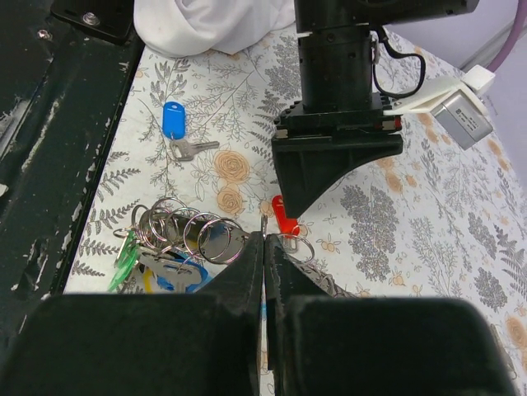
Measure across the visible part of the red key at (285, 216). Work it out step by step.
Actual span ≈ 4.3 cm
Endpoints: (278, 195), (291, 234)
Span in the image = sqrt((291 - 278)^2 + (234 - 195)^2) = 41 px
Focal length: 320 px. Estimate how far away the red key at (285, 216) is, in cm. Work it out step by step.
Distance from the camera = focal length * actual span / span in the image = 320 * 4.3 / 41 = 33.6 cm
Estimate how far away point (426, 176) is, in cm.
48.3
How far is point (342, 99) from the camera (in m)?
0.231
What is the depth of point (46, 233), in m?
0.231
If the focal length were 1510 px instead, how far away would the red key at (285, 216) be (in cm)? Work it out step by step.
Distance from the camera = focal length * actual span / span in the image = 1510 * 4.3 / 41 = 158.4 cm
